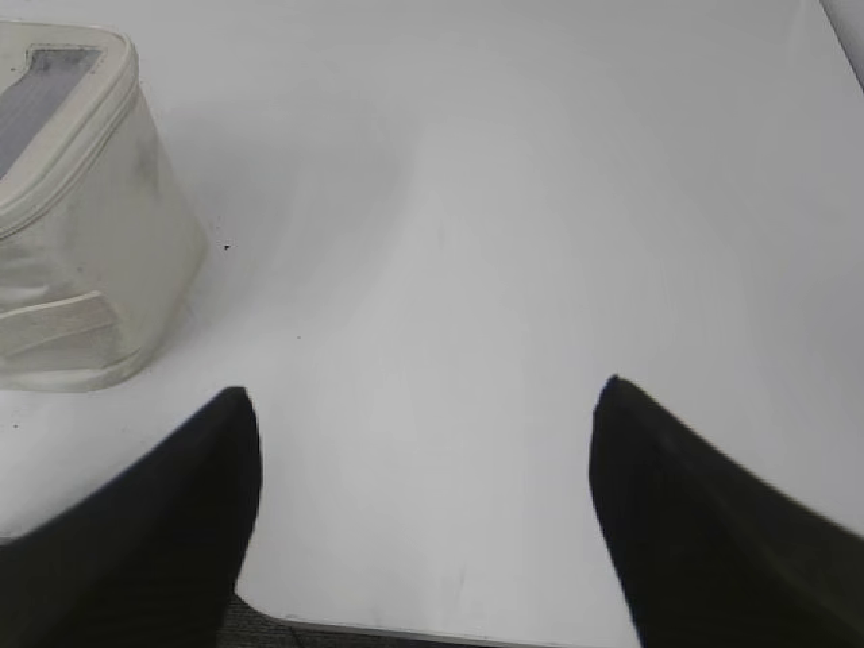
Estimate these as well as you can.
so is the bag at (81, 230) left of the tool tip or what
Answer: Yes
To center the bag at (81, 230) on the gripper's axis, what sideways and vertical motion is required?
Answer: 15.0 centimetres left / 2.1 centimetres down.
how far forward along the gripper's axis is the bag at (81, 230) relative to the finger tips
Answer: 18.7 centimetres forward.
